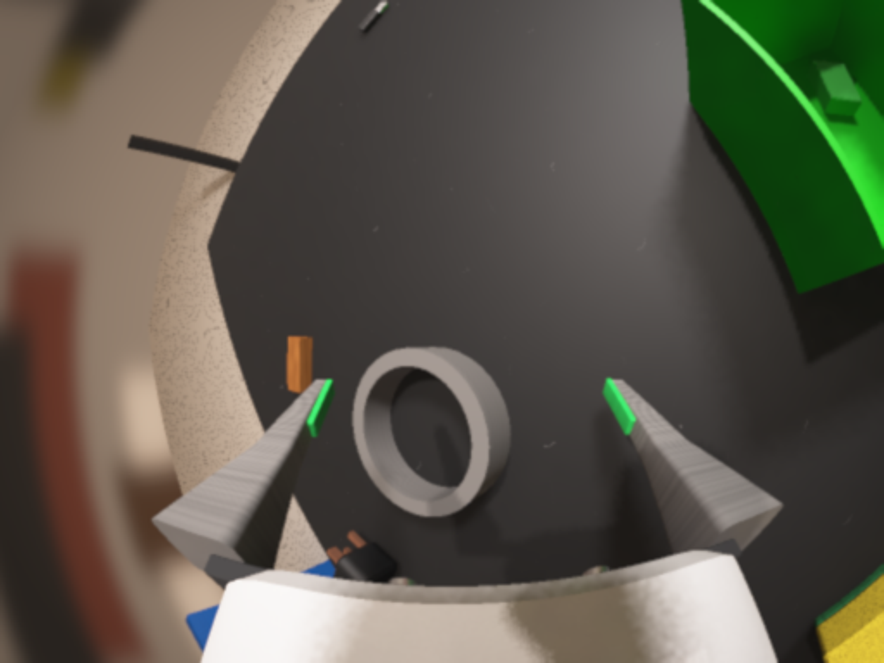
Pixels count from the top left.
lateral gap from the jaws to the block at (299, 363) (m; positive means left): +0.128
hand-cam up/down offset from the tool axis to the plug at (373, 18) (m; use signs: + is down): -0.241
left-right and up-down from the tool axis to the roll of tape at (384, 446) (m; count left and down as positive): +0.049, +0.082
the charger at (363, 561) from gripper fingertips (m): 0.171
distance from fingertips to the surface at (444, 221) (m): 0.111
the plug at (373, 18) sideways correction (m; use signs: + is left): +0.083
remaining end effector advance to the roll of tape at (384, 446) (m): 0.047
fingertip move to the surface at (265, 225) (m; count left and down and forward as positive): +0.209, -0.026, +0.244
